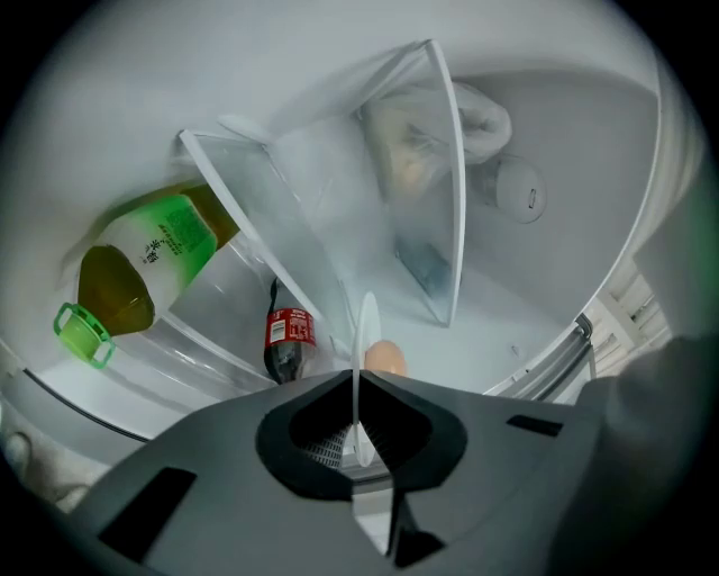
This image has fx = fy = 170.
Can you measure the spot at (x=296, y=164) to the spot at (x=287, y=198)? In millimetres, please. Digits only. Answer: 75
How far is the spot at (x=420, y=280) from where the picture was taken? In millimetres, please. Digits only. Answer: 391
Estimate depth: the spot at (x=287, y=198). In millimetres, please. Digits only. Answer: 330
